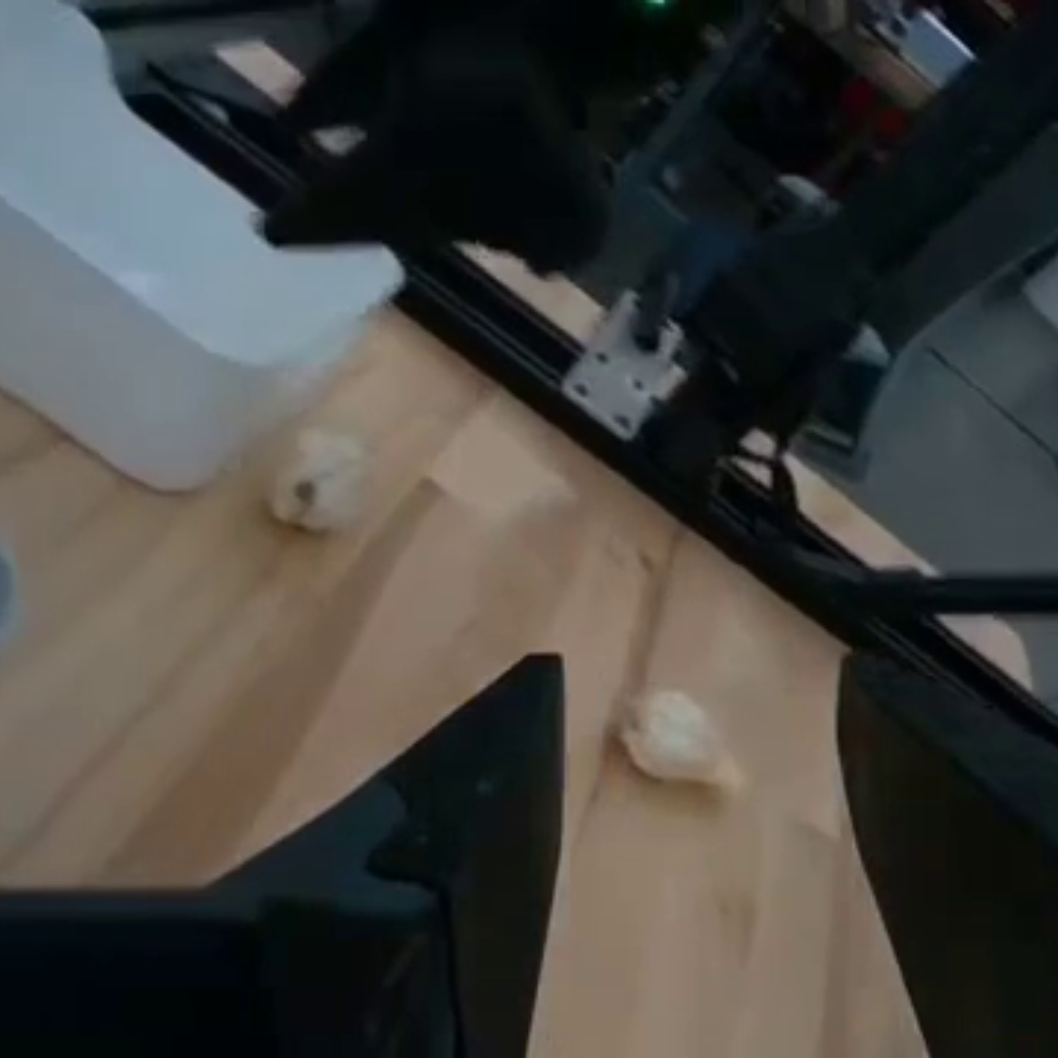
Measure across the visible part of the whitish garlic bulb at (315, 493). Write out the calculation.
Real size: about 4.2 cm
Edges: (309, 530), (327, 432)
Size in pixels = sqrt((327 - 309)^2 + (530 - 432)^2) = 100 px
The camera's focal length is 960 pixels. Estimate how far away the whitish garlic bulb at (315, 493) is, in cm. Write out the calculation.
Distance from the camera = focal length * real size / size in pixels = 960 * 4.2 / 100 = 40.3 cm
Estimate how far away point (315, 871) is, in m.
0.060
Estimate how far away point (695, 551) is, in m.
0.582
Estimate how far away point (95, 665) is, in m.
0.314
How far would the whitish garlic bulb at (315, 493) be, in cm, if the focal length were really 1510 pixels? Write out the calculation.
Distance from the camera = focal length * real size / size in pixels = 1510 * 4.2 / 100 = 63.4 cm
